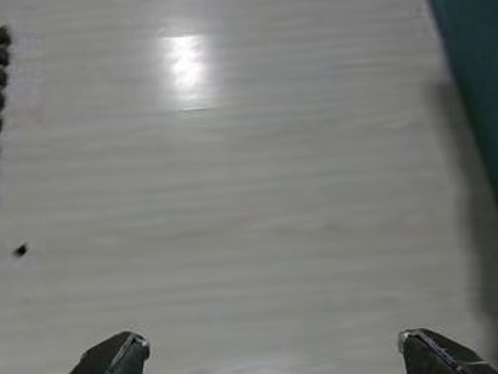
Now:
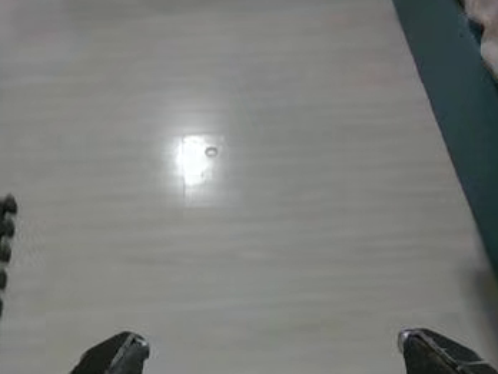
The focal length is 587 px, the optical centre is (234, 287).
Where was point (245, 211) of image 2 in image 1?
[225, 38]
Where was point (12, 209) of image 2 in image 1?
[5, 41]
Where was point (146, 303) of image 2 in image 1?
[134, 117]
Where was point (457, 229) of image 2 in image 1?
[425, 49]
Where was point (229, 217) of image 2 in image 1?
[210, 43]
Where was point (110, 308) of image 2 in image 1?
[101, 122]
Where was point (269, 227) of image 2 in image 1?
[248, 51]
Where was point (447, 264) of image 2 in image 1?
[413, 78]
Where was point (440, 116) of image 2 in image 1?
out of view
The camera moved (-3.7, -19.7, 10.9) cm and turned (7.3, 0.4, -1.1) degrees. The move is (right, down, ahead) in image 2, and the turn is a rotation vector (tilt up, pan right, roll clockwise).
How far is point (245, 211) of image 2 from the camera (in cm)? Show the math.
Same point in image 1: (225, 38)
Lens distortion: small
Without the rotation = (225, 38) rotated by (-7.3, -0.4, 1.1) degrees = (225, 122)
Disparity in y = 122 − 211 = -89 px
Pixels from centre = 122 − 287 = -165 px
Depth = (focal length × move down − pixels from centre × move ahead) ÷ disparity = (587 × (-19.7) − (-165) × 10.9) ÷ (-89) = (-11563.9 − (-1798.5)) ÷ (-89) = -9765.4 ÷ (-89) = 109.7 cm
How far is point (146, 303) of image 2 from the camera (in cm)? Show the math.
Same point in image 1: (134, 117)
Lens distortion: small
Without the rotation = (134, 117) rotated by (-7.3, -0.4, 1.1) degrees = (135, 194)
Disparity in y = 194 − 303 = -109 px
Pixels from centre = 194 − 287 = -93 px
Depth = (focal length × move down − pixels from centre × move ahead) ÷ disparity = (587 × (-19.7) − (-93) × 10.9) ÷ (-109) = (-11563.9 − (-1013.7)) ÷ (-109) = -10550.2 ÷ (-109) = 96.8 cm
